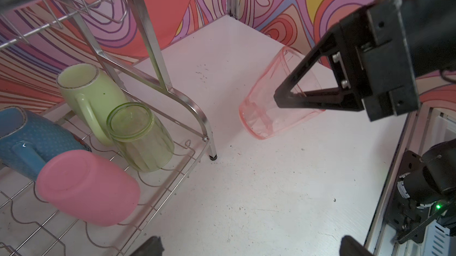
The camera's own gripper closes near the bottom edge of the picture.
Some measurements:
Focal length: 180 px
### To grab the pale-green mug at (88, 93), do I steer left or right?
left

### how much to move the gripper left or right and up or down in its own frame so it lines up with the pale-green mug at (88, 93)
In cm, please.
24 centimeters to the left / 3 centimeters up

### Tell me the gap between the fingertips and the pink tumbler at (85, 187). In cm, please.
approximately 22 centimeters

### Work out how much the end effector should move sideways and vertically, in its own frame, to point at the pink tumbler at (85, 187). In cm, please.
18 centimeters to the left / 5 centimeters down

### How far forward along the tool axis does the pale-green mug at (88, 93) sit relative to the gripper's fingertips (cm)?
approximately 22 centimeters

